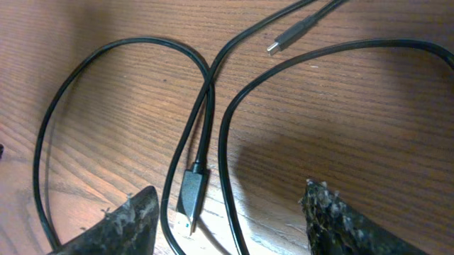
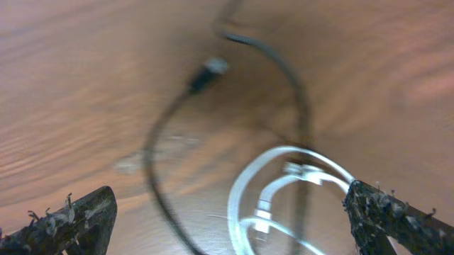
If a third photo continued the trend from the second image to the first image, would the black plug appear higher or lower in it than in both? Lower
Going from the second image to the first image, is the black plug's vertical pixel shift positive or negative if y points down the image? Positive
